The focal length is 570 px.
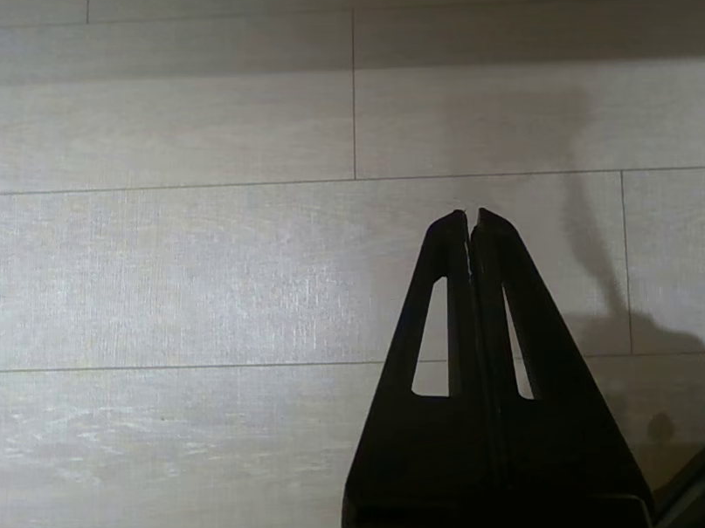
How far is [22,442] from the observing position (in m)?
0.665

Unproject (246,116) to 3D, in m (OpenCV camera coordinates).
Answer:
(-0.115, -0.164, 0.648)

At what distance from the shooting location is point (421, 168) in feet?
2.008

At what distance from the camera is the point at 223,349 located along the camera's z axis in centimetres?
63.3

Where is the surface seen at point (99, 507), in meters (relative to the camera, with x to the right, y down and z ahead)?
(-0.267, 0.259, 0.646)

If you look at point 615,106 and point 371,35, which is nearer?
point 615,106

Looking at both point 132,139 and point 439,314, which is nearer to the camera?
point 439,314

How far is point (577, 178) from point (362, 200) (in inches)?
9.13

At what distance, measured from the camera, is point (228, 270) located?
639mm

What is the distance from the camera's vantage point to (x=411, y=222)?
0.609 meters

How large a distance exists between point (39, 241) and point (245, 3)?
0.353 m

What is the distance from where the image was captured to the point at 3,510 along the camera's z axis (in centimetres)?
66.4

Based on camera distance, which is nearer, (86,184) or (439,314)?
(439,314)

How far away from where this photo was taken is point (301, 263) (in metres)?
0.626

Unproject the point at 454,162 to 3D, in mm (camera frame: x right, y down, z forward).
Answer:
(111, -110, 607)

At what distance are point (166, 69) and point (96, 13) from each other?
0.108m

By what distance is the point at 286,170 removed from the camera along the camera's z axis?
636 mm

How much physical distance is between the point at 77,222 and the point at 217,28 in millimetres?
269

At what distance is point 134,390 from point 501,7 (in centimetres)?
57.9

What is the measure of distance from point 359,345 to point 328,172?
0.190 m

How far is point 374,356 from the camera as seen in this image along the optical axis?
0.603 m
